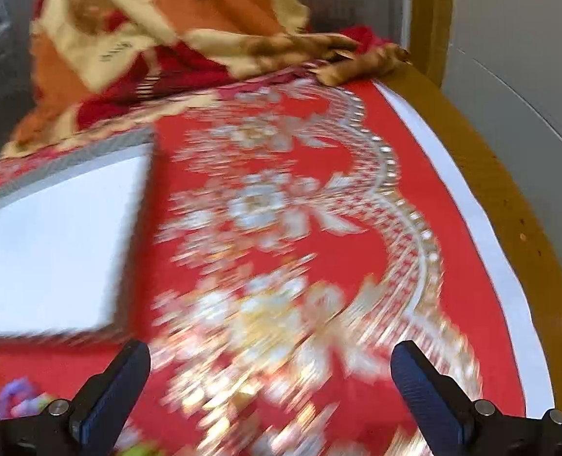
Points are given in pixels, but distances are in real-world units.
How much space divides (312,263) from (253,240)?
0.05 m

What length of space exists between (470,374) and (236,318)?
0.16 meters

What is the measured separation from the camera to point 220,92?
1.296ft

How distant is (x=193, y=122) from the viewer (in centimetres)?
35.5

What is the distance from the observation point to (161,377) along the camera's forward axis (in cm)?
16.8

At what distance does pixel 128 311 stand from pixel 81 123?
1.255ft

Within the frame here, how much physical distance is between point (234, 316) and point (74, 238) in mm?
192

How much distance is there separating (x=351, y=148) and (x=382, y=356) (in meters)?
0.20

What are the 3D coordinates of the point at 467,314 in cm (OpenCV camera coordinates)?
(13.1, 5.6, 17.4)

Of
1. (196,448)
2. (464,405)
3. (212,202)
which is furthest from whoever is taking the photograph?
(212,202)

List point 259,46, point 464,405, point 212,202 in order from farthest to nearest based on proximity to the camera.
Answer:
point 259,46 → point 212,202 → point 464,405

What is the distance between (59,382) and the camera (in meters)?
0.16

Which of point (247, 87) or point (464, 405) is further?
point (247, 87)

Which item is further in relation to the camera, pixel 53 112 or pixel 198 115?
pixel 53 112

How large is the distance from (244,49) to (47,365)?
18.26 inches

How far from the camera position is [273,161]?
28.7cm

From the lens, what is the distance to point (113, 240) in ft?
0.79

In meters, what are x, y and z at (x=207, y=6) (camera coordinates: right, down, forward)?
(-0.119, -0.389, 0.405)

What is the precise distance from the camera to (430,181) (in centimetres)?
25.3

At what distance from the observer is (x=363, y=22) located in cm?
57.6

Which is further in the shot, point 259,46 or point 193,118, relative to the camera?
point 259,46

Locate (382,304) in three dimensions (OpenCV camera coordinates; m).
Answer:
(0.068, 0.050, 0.187)

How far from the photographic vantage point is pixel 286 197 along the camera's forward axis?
0.836 feet
